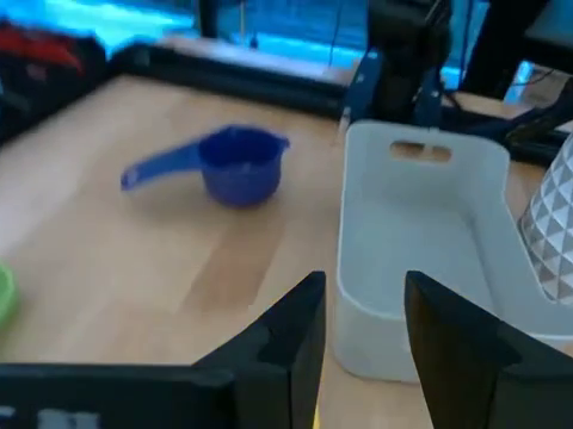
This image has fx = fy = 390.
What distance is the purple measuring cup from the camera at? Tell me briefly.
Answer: Approximately 37.0 centimetres.
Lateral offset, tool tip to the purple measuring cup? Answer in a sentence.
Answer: My estimate is 9.9 centimetres to the left.
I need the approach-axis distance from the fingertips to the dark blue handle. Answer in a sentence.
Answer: I'd say 22.9 centimetres.
